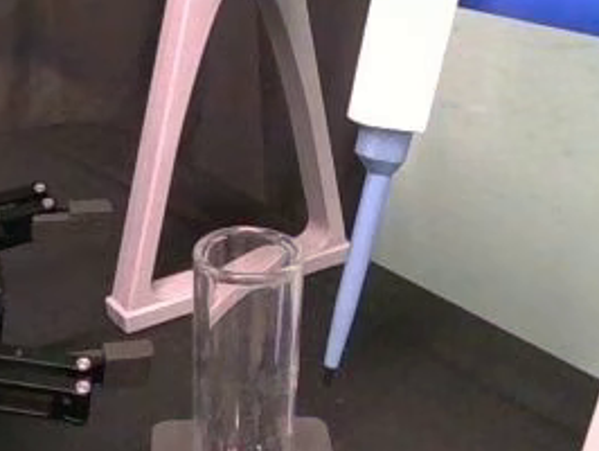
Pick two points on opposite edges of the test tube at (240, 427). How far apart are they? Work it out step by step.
Real size: about 1.5 cm
Endpoints: (197, 427), (291, 427)
Apparent size = 291 - 197 = 94 px
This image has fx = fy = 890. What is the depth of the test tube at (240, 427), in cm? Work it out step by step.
Depth = focal length * real size / apparent size = 890 * 1.5 / 94 = 14.2 cm
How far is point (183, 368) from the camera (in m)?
0.471
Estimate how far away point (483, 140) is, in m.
0.839
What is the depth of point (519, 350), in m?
0.483
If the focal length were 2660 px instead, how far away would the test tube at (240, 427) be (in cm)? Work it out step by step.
Depth = focal length * real size / apparent size = 2660 * 1.5 / 94 = 42.4 cm
